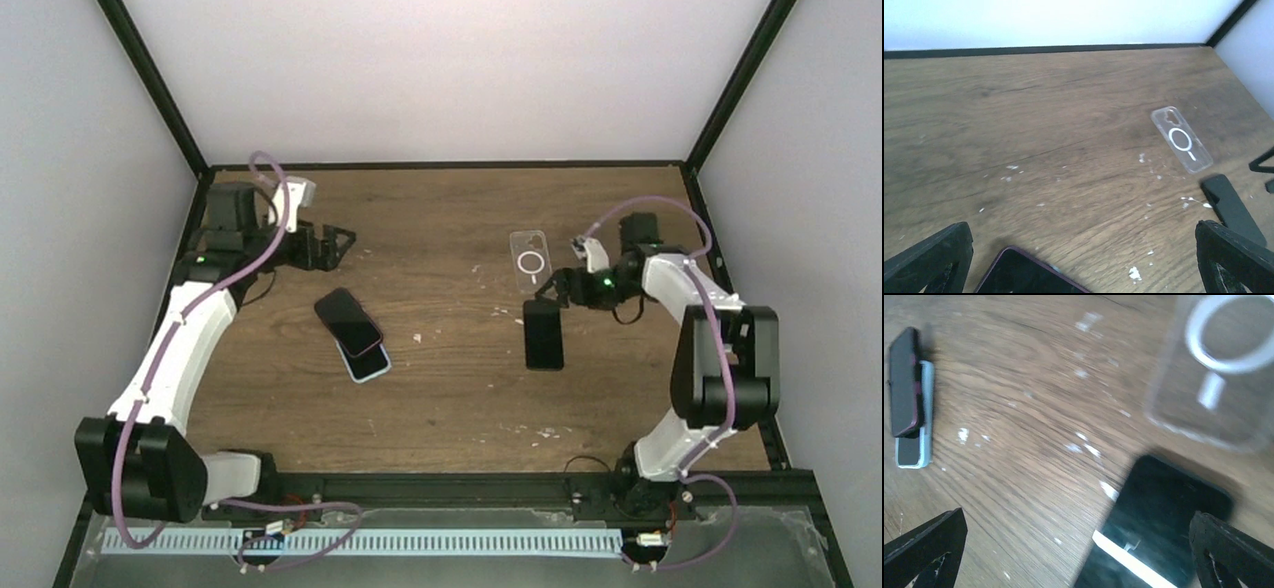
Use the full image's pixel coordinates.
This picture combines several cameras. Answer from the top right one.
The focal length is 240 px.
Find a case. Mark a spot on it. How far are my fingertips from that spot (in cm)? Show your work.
Where the fingertips would meet: at (1082, 235), depth: about 9.5 cm
Case: at (1181, 139), depth: about 50.7 cm
Forward = object depth - fingertip depth = 50.7 - 9.5 = 41.2 cm
Right of the fingertips: about 21.3 cm
Down from the fingertips: about -5.4 cm
Total distance = sqrt(forward^2 + right^2 + down^2) = sqrt(41.2^2 + 21.3^2 + (-5.4)^2) = 46.7 cm
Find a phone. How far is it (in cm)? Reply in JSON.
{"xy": [1232, 207], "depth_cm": 45.0}
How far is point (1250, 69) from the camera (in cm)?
74.4
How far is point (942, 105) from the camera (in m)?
0.374
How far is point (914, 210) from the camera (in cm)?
29.3
